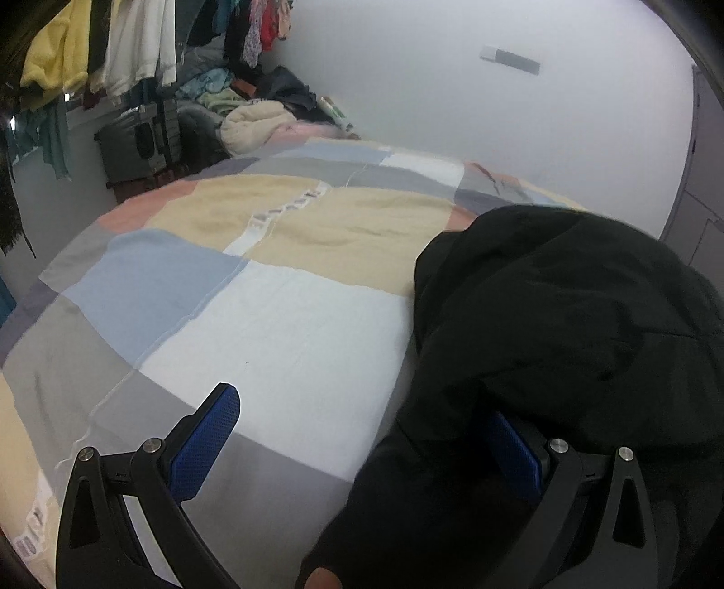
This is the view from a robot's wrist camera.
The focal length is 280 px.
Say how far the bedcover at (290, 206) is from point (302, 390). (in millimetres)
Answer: around 276 millimetres
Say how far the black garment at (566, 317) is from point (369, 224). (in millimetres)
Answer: around 282 millimetres
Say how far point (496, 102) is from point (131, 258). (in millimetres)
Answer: around 1702 millimetres
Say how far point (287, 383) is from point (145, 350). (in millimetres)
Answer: around 131 millimetres
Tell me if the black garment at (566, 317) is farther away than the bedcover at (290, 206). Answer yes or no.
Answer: no
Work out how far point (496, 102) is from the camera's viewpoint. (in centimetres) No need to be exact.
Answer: around 109 centimetres
